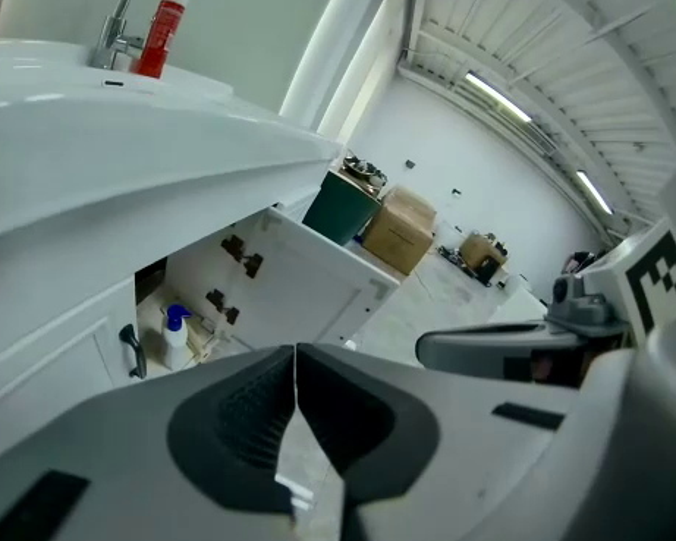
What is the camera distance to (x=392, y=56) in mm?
2549

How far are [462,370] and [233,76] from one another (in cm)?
116.6

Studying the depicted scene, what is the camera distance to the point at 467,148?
3751mm

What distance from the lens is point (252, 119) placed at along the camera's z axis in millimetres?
142

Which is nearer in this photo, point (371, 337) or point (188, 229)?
point (188, 229)

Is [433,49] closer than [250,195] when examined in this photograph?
No

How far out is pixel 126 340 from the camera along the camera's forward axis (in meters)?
0.171

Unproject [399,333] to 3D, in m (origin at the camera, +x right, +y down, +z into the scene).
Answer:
(0.419, 0.427, 1.515)

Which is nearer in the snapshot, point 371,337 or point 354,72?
point 371,337

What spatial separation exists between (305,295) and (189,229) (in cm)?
29.9

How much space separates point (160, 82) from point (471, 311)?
10.566 feet

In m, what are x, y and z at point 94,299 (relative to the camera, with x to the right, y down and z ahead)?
(-0.182, 0.031, 0.110)

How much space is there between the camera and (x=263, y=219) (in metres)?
0.388

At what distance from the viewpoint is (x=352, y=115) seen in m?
2.798

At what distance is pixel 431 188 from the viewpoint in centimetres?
418.1

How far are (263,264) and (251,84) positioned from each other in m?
0.999

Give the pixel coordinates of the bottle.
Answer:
(173,332)

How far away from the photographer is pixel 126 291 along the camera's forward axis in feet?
0.480
